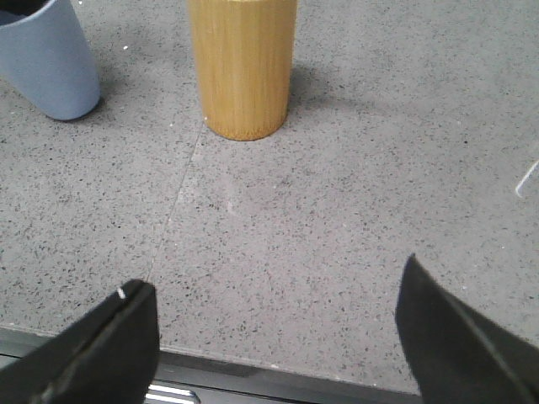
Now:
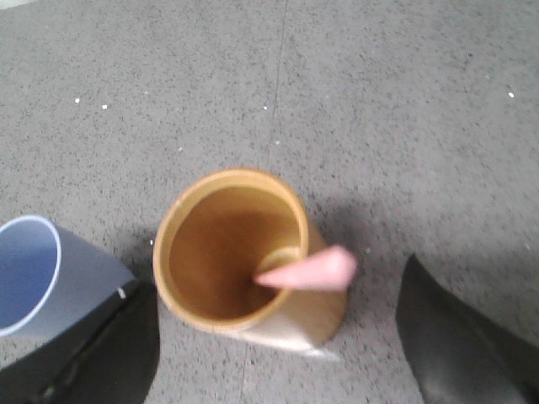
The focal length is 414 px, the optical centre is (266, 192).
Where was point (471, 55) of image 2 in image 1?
[387, 7]
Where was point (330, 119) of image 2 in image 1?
hidden
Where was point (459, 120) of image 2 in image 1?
[376, 36]
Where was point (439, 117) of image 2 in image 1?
[363, 33]
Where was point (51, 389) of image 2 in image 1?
on the gripper
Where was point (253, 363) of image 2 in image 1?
[203, 144]
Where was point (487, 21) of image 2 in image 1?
out of view
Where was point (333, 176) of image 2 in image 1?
hidden
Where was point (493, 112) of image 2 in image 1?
[398, 36]
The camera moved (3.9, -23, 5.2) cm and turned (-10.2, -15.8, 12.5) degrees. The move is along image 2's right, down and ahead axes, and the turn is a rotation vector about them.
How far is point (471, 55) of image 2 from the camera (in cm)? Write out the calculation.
In image 1: (387, 7)
Lens distortion: small
Without the rotation = (387, 7) rotated by (10.2, 15.8, -12.5) degrees = (483, -165)
Parallax in y = -165 - 55 = -220 px
Pixels from centre = -165 - 192 = -357 px
Depth = (focal length * move down - pixels from centre * move ahead) / parallax = (414 * (-23) - (-357) * 5.2) / (-220) = (-9522 - (-1856.4)) / (-220) = -7665.6 / (-220) = 34.8 cm
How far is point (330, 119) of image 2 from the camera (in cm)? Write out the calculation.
In image 1: hidden, so can't triangulate
Estimated depth ~ 37.1 cm
